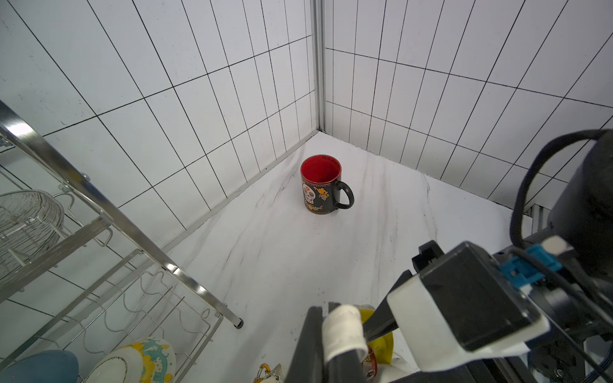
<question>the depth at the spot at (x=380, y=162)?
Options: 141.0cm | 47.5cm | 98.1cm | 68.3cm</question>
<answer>68.3cm</answer>
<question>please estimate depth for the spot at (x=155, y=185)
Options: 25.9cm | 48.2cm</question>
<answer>48.2cm</answer>
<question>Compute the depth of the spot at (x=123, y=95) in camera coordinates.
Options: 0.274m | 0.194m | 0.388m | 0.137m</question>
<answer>0.388m</answer>
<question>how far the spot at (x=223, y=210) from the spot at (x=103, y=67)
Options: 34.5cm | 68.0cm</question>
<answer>34.5cm</answer>
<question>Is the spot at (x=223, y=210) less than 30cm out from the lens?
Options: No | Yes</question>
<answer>No</answer>
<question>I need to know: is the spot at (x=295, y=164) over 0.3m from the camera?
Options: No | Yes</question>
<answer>Yes</answer>
